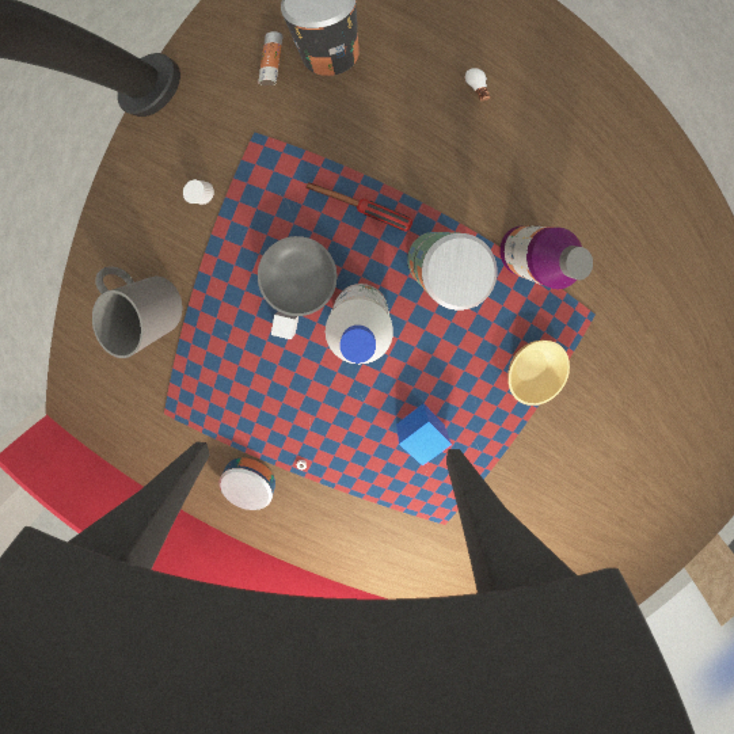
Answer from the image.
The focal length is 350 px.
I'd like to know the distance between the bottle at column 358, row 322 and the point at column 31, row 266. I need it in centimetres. ~169.4cm.
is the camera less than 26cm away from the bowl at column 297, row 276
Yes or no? No.
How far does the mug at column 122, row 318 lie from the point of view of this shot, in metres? ~0.379m.
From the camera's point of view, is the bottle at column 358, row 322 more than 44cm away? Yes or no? No.
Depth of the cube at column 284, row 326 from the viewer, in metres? ~0.396m.
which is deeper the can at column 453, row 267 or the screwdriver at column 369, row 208 The screwdriver.
